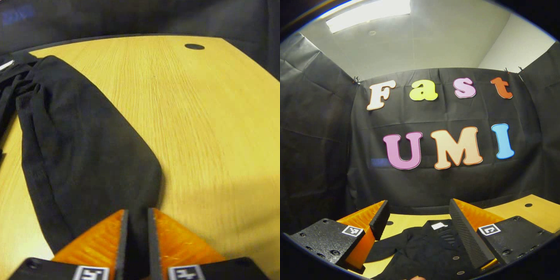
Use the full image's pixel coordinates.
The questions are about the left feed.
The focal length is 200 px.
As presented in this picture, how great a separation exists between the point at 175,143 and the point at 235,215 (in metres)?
0.10

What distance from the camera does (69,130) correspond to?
22.7cm

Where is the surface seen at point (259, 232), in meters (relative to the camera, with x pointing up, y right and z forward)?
(-0.092, 0.109, 0.136)

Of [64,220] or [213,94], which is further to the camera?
[213,94]

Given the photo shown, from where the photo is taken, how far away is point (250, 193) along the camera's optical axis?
0.545ft

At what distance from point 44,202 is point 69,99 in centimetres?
16.8

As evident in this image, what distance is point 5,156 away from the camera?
0.21 metres

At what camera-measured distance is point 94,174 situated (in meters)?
0.18

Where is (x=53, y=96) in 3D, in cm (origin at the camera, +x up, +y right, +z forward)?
(7.8, -13.1, 27.7)

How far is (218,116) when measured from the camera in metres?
0.25

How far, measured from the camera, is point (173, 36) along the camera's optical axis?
21.64 inches

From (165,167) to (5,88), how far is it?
352 millimetres

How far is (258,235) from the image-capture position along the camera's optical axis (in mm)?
134

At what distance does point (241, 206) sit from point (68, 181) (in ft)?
0.54

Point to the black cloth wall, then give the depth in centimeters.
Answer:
[116,5], 62.6 centimeters

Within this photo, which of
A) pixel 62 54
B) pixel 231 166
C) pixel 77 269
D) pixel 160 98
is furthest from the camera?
pixel 62 54

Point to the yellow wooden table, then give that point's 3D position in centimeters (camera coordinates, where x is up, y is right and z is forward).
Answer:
[235,125], at (2.3, 12.3, 23.3)

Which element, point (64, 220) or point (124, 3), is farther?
point (124, 3)

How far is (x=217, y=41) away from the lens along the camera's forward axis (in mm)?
514
